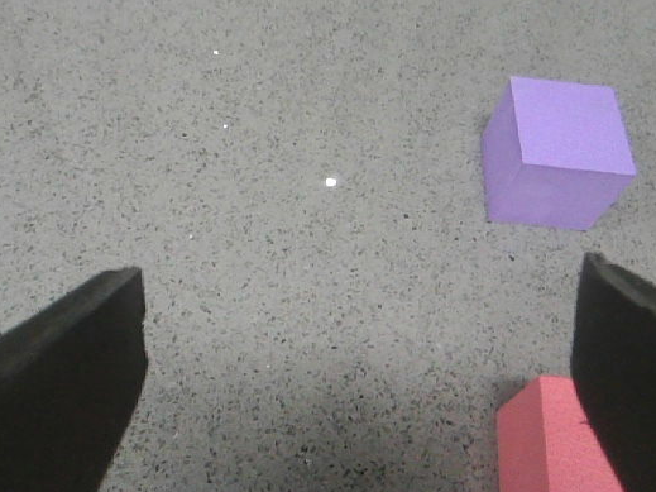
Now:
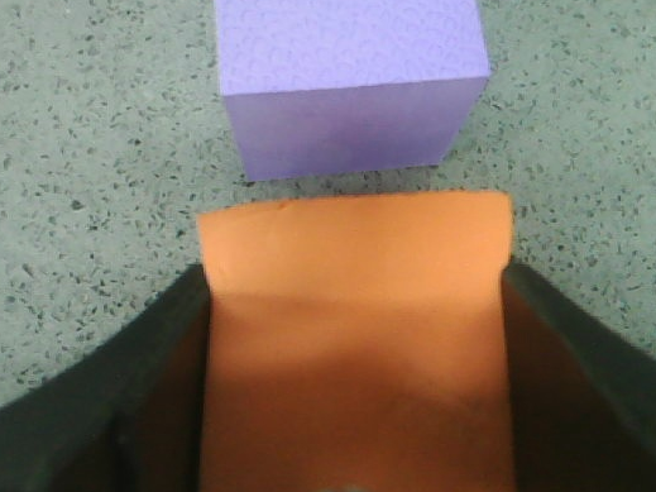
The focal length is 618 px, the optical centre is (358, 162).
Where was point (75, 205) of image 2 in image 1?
[405, 216]
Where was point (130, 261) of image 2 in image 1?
[433, 246]
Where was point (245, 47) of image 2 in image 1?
[532, 147]
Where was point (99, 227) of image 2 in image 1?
[417, 228]
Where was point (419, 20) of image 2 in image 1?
[604, 149]
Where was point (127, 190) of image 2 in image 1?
[429, 214]
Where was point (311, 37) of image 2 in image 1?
[558, 148]
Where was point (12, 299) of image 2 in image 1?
[377, 253]
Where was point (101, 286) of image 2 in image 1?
[419, 255]
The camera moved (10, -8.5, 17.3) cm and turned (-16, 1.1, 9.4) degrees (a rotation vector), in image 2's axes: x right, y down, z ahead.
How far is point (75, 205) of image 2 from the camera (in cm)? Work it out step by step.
Same point in image 1: (405, 216)
Lens distortion: small
Corrected for the turn = (405, 216) rotated by (16, -1.1, -9.4) degrees = (388, 35)
Disparity in x = 388 − 75 = 313 px
Pixels from centre = 388 − 358 = 30 px
Depth = (focal length × move right − pixels from centre × move ahead) / disparity = (618 × 10 − 30 × 17.3) / 313 = (6180 − 519) / 313 = 5661 / 313 = 18.1 cm
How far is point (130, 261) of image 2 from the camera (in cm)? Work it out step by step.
Same point in image 1: (433, 246)
Lens distortion: small
Corrected for the turn = (433, 246) rotated by (16, -1.1, -9.4) degrees = (420, 61)
Disparity in x = 420 − 130 = 290 px
Pixels from centre = 420 − 358 = 62 px
Depth = (focal length × move right − pixels from centre × move ahead) / disparity = (618 × 10 − 62 × 17.3) / 290 = (6180 − 1072.6) / 290 = 5107.4 / 290 = 17.6 cm
